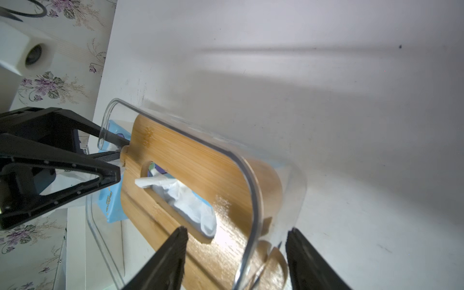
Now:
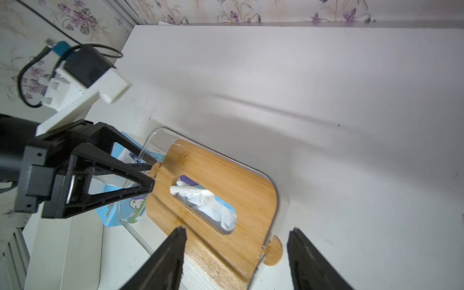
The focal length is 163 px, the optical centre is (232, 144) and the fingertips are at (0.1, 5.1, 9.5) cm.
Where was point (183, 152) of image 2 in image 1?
[146, 129]
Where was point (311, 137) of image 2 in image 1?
[344, 80]
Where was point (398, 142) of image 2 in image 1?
out of view
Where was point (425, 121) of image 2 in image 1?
out of view
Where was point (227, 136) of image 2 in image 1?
[221, 102]
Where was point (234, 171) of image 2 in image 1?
[206, 153]
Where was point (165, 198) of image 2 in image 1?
[135, 193]
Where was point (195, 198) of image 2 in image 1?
[172, 190]
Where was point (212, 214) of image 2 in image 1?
[190, 212]
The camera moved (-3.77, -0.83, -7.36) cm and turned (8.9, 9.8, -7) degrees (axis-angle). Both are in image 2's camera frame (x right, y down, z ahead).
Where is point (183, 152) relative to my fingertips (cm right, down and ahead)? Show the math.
Same point in image 1: (146, 129)
Lens distortion: small
Without the rotation = (146, 129) rotated by (-8.9, -9.8, 7) degrees = (109, 141)
Disparity in x = 109 - 183 = -74 px
Pixels from centre = 109 - 232 = -123 px
Depth = (focal length × move right - pixels from centre × move ahead) / disparity = (163 × (-3.77) - (-123) × (-7.36)) / (-74) = (-614.51 - 905.28) / (-74) = -1519.79 / (-74) = 20.5 cm
Right of the camera = (x - centre x) × depth / focal length = (183 - 232) × 20.5 / 163 = -6.2 cm
Down from the camera = (y - centre y) × depth / focal length = (152 - 144) × 20.5 / 163 = 1.0 cm
From the fingertips = (right, down, depth) - fingertips = (-6.2, 1.0, 20.5) - (0.1, 5.1, 9.5) = (-6.3, -4.1, 11.0) cm
Is that point where the fingertips would close? no
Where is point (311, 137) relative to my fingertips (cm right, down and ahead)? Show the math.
Same point in image 1: (344, 80)
Lens distortion: small, but non-square pixels can throw off triangulation
Depth by eye ≈ 23.8 cm
Right of the camera = (x - centre x) × depth / focal length = (311 - 232) × 23.8 / 163 = 11.5 cm
Down from the camera = (y - centre y) × depth / focal length = (137 - 144) × 23.8 / 163 = -1.0 cm
From the fingertips = (right, down, depth) - fingertips = (11.5, -1.0, 23.8) - (0.1, 5.1, 9.5) = (11.4, -6.1, 14.3) cm
Is that point where the fingertips would close? no
